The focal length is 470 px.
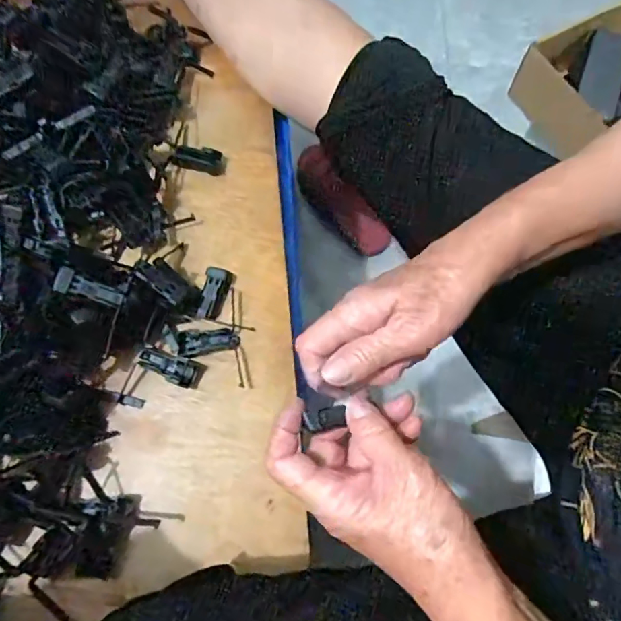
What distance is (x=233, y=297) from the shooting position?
1.332 ft

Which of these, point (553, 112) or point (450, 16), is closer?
point (553, 112)

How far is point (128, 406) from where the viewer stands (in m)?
0.381

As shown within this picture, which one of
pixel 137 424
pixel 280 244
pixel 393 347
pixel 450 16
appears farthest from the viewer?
pixel 450 16

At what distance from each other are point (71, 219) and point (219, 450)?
22.9cm

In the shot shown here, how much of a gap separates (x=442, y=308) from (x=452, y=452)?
0.478 m

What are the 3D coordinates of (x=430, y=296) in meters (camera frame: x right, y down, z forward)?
(0.067, -0.008, 0.265)

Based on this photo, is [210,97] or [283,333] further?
[210,97]

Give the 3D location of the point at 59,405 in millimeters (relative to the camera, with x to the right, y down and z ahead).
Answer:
(-194, 73, 367)

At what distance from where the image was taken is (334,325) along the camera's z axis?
0.282 m

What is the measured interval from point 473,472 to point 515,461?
0.061m

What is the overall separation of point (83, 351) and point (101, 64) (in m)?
0.261

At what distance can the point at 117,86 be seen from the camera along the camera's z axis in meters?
0.438

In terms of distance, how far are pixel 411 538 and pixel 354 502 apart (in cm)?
3.3

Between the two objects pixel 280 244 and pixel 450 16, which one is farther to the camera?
pixel 450 16

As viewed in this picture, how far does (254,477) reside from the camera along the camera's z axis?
14.27 inches

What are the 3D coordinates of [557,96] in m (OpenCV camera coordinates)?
(0.312, -0.270, 0.600)

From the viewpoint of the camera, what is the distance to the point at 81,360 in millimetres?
380

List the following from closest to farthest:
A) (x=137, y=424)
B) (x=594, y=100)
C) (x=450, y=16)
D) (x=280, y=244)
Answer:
(x=137, y=424), (x=280, y=244), (x=594, y=100), (x=450, y=16)

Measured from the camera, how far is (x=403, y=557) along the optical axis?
23.1 cm

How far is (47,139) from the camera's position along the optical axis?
0.398 m

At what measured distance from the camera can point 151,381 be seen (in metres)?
0.387

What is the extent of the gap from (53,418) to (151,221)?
18.4 centimetres
